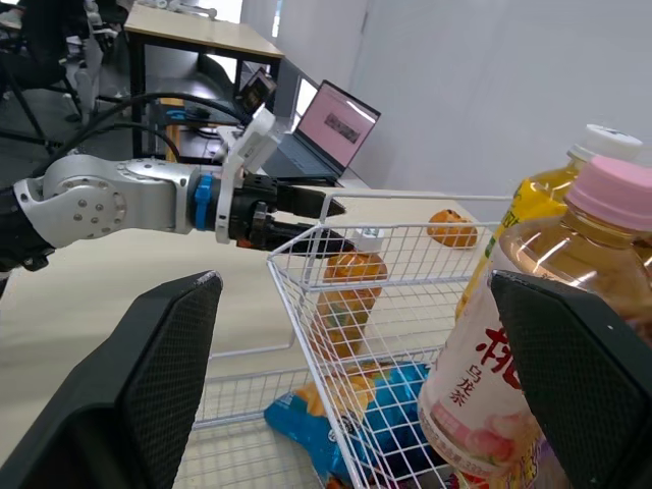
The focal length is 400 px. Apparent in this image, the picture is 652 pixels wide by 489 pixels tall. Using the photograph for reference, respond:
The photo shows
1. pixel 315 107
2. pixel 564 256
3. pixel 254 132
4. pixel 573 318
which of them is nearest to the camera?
pixel 573 318

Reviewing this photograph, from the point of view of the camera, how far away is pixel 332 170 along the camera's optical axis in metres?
1.173

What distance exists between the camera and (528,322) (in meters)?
0.087

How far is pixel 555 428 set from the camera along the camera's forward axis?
0.077m

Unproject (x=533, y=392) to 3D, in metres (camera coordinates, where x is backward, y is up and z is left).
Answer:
(-0.085, -0.032, -0.045)

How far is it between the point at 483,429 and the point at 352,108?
3.689 feet

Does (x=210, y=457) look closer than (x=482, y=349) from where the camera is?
No

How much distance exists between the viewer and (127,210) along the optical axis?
315mm

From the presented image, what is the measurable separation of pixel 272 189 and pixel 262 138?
0.052 meters

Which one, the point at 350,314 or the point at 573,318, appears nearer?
the point at 573,318

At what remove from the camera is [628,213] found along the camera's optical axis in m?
0.130

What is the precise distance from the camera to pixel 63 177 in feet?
0.949

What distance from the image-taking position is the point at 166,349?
6.8 cm

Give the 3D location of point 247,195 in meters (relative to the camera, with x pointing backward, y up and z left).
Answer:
(-0.331, 0.042, 0.066)

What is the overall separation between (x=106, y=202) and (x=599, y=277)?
0.313 m

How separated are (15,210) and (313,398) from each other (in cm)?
26.2

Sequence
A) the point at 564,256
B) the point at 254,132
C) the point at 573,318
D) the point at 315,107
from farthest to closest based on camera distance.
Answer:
the point at 315,107 → the point at 254,132 → the point at 564,256 → the point at 573,318

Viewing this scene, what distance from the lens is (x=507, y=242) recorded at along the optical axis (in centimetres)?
16.0

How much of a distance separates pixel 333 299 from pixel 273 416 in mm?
113

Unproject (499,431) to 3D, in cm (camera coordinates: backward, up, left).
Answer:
(-17.3, -8.2, -7.6)

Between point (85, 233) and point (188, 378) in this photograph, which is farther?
point (85, 233)

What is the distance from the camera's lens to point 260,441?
338mm

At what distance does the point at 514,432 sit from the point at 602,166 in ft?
0.378
